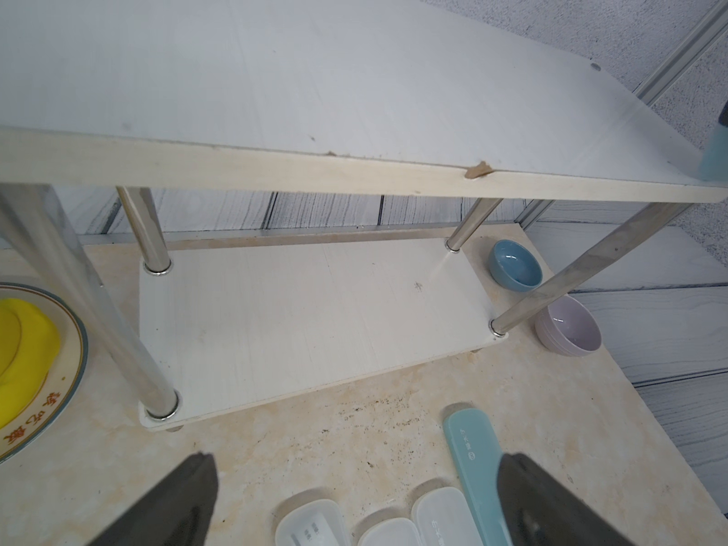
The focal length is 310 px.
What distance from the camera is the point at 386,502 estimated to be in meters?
0.36

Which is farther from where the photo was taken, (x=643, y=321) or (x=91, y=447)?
(x=643, y=321)

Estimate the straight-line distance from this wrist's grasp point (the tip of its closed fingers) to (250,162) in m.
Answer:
0.09

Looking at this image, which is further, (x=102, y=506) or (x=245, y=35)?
(x=102, y=506)

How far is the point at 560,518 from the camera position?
6.4cm

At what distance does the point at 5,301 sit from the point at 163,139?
0.38 metres

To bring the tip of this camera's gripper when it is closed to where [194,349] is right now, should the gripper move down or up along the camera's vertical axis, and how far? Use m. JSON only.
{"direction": "down", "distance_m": 0.023}

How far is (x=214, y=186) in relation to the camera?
0.319ft

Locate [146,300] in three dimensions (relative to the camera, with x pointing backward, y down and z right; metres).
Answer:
(-0.326, 0.029, -0.242)

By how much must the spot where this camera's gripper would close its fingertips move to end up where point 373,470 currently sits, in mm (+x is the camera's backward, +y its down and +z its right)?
(-281, 177, 16)

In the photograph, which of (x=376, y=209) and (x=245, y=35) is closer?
(x=245, y=35)

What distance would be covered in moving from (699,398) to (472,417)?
467mm

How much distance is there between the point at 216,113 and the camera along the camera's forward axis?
0.319ft

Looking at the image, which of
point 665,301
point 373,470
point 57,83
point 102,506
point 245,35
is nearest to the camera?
point 57,83

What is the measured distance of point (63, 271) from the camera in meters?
0.11

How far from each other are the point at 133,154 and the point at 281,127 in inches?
1.77

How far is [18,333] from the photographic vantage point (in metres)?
0.28

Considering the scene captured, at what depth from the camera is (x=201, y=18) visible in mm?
126

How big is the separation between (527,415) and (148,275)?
580 mm

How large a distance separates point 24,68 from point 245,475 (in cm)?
35.9

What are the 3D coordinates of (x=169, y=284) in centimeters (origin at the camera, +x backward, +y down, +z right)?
(-34.4, 1.3, -22.7)

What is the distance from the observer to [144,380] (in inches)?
8.28

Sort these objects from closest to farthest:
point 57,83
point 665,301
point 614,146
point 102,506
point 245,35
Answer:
1. point 57,83
2. point 245,35
3. point 614,146
4. point 102,506
5. point 665,301

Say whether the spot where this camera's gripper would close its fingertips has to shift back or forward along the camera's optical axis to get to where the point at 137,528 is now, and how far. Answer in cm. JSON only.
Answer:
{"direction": "back", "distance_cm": 3.4}

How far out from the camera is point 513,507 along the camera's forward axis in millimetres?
80

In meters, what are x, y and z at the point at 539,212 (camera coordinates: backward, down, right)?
(-0.792, -0.138, 0.433)

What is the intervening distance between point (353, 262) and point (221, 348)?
21.7 centimetres
